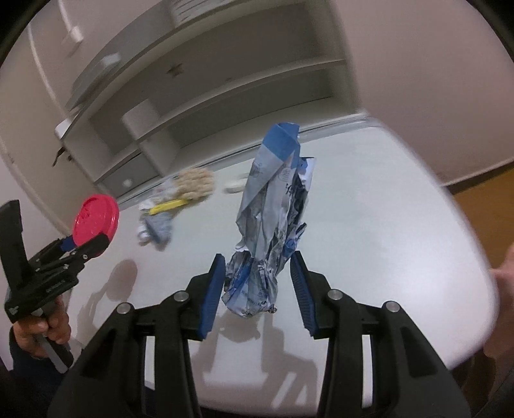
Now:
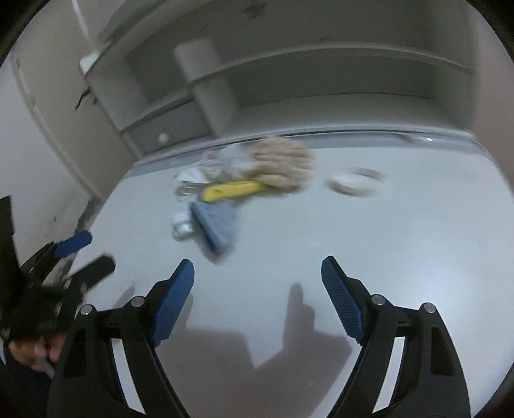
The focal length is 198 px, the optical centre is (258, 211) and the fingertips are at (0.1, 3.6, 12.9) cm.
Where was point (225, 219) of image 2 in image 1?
[163, 223]
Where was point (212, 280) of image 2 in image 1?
[158, 261]
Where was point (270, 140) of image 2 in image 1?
[184, 172]
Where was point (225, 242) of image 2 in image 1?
[164, 237]
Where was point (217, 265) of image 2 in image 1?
[161, 252]
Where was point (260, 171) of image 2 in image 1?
[180, 192]
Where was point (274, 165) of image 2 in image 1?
[188, 186]
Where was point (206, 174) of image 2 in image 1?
[155, 202]
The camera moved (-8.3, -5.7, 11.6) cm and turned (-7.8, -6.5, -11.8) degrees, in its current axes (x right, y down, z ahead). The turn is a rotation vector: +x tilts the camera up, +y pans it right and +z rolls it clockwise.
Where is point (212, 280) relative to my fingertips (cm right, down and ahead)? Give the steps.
In image 1: (158, 261)
Lens distortion: large, but it has little effect on this depth
Without the rotation = (158, 261) rotated by (7.8, 6.5, 11.8) degrees = (181, 214)
Parallax in y = 214 - 280 = -66 px
Pixels from centre = 214 - 211 = 3 px
Depth = (focal length · move down - pixels from centre · move ahead) / parallax = (198 · (-5.7) - 3 · 11.6) / (-66) = (-1128.6 - 34.8) / (-66) = -1163.4 / (-66) = 17.6 cm
Right of the camera ≈ -4.4 cm
Down from the camera ≈ 6.6 cm
From the fingertips = (right, down, depth) - fingertips = (-4.4, 6.6, 17.6) - (0.1, 3.6, 12.9) = (-4.5, 3.0, 4.7) cm
Would closing now pinch that exact spot? no
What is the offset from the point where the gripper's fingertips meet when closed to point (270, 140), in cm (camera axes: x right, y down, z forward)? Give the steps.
In image 1: (184, 172)
Lens distortion: too large to triangulate
Estimated depth ≈ 20.6 cm
Right of the camera ≈ 1.2 cm
Down from the camera ≈ -7.6 cm
From the fingertips = (right, down, depth) - fingertips = (1.2, -7.6, 20.6) - (0.1, 3.6, 12.9) = (1.1, -11.2, 7.7) cm
Would closing now pinch that exact spot? no
